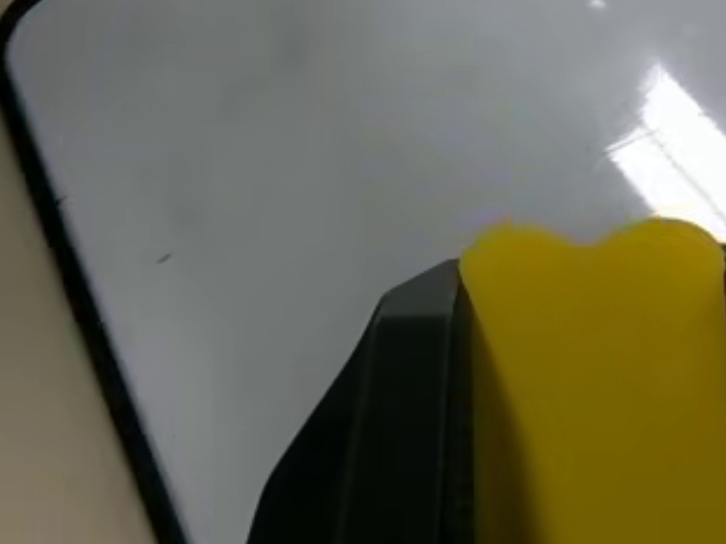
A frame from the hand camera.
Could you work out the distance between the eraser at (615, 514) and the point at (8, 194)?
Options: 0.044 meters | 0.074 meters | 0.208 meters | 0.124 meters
0.124 meters
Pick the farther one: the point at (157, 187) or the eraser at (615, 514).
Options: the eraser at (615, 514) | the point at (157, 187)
the point at (157, 187)
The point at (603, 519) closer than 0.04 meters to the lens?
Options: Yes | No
No
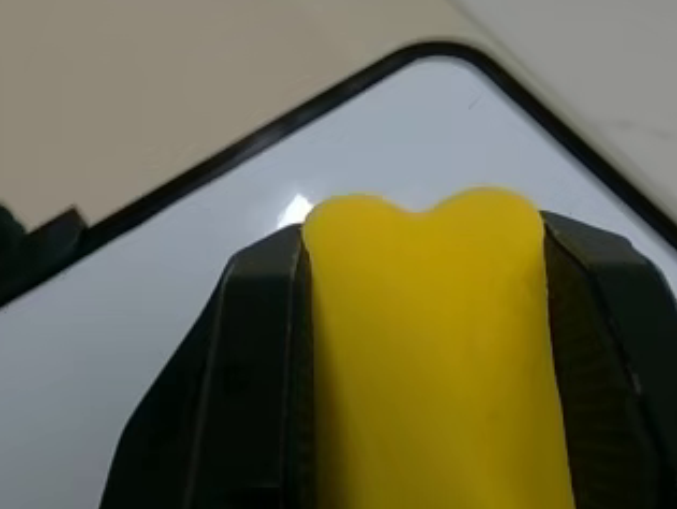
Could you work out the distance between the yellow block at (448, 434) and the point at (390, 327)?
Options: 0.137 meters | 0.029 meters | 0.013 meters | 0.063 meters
0.013 meters
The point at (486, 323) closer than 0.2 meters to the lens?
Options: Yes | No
Yes
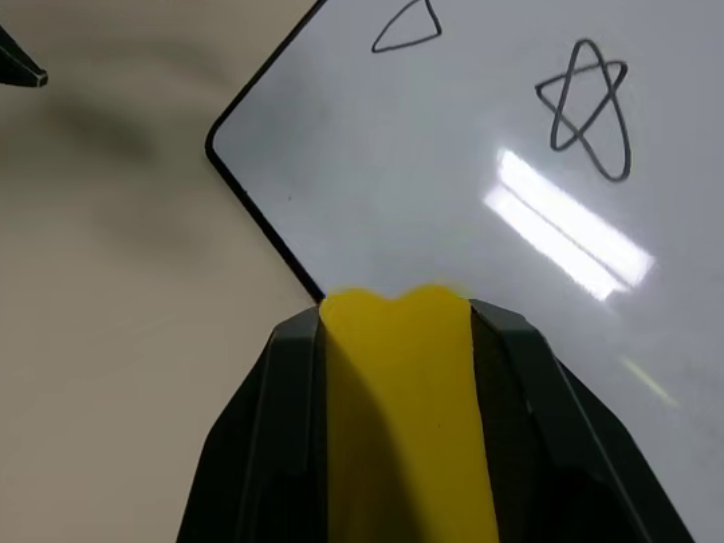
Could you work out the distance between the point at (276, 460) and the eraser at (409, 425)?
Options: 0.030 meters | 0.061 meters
0.030 meters
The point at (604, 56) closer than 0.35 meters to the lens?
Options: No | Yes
Yes
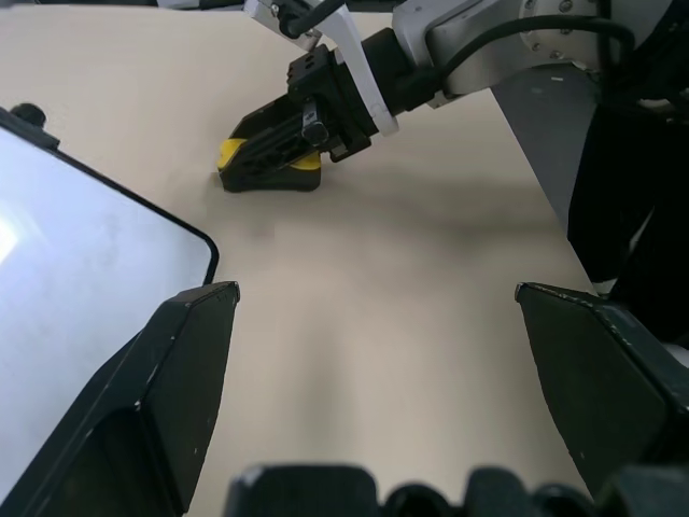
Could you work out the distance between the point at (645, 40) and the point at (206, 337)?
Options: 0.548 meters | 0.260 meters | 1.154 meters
0.260 meters
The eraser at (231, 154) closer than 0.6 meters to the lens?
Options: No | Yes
Yes
